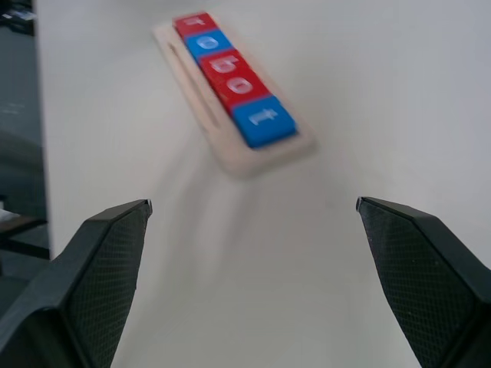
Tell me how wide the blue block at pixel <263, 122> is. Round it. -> 3 cm
